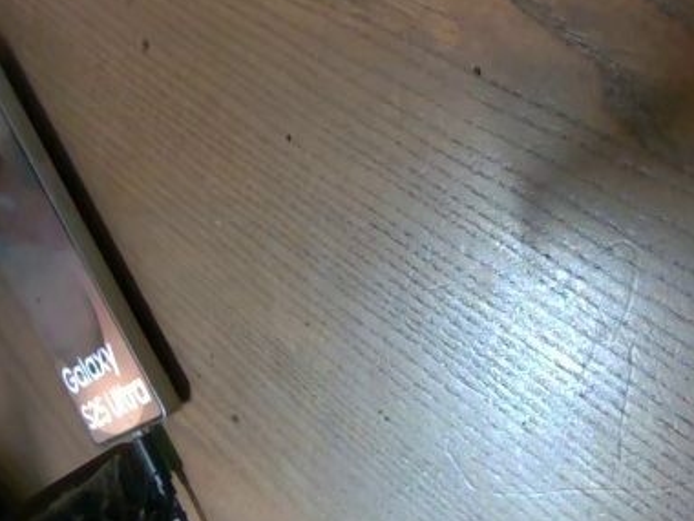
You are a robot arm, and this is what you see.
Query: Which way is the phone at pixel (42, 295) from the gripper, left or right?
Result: Left.
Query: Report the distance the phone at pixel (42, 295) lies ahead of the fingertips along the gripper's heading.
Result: 15.9 centimeters.
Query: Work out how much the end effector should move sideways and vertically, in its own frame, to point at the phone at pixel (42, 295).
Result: Left 17.4 centimeters; down 5.5 centimeters.
